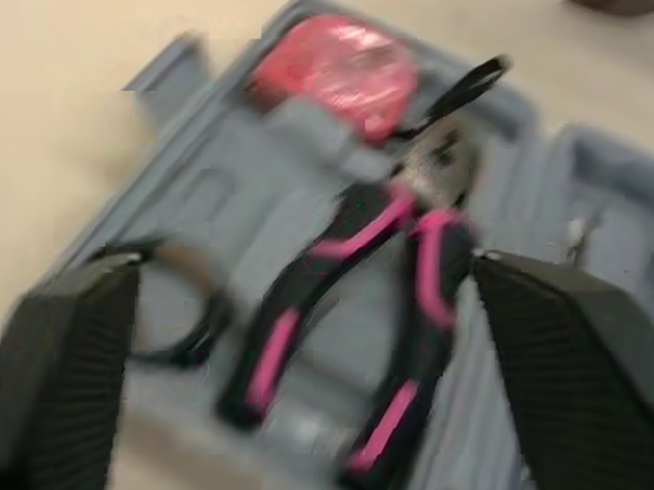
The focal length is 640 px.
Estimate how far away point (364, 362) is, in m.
0.19
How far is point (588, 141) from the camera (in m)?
0.27
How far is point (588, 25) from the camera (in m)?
0.37
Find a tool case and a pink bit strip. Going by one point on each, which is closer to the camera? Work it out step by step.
Tool case: at (240, 180), depth ≈ 22.5 cm
Pink bit strip: at (367, 455), depth ≈ 16.4 cm
Comparison: 16.4 < 22.5
Closer: pink bit strip
